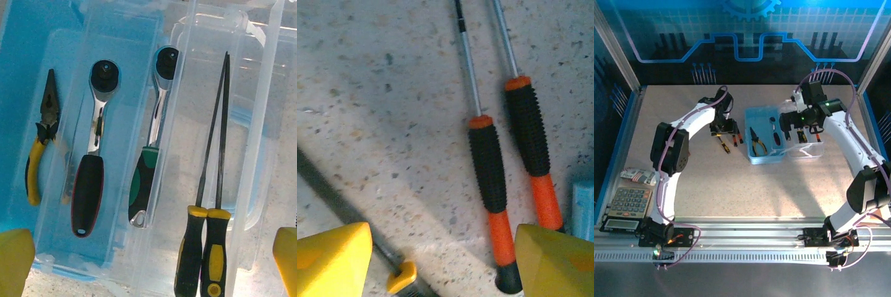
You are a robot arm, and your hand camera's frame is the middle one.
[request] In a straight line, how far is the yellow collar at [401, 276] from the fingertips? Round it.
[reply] 0.04 meters
